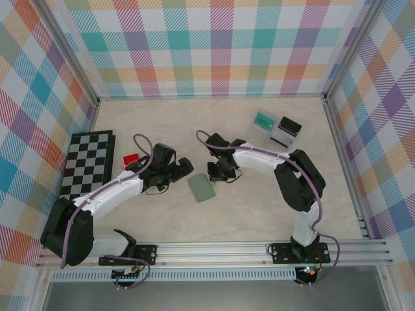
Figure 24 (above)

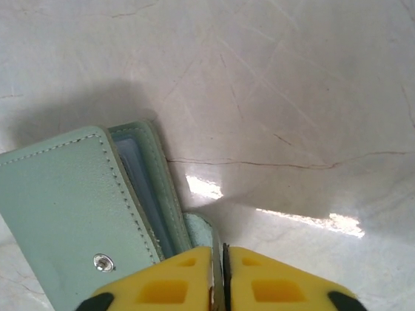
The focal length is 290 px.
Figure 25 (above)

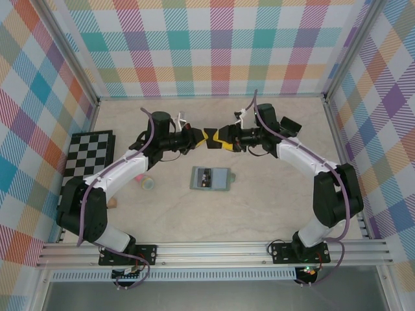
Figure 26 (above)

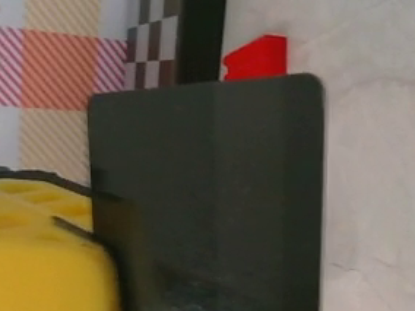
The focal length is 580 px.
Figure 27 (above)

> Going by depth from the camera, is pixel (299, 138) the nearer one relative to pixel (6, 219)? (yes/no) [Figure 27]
yes
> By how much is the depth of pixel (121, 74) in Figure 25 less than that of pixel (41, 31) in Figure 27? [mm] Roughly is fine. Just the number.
557
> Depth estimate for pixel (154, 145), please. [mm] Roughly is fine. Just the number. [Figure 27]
94
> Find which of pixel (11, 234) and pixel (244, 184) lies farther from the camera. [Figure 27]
pixel (11, 234)
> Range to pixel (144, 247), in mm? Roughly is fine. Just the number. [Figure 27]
100
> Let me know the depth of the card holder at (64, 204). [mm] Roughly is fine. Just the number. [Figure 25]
110
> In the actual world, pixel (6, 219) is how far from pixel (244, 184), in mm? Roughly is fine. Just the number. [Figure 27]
62
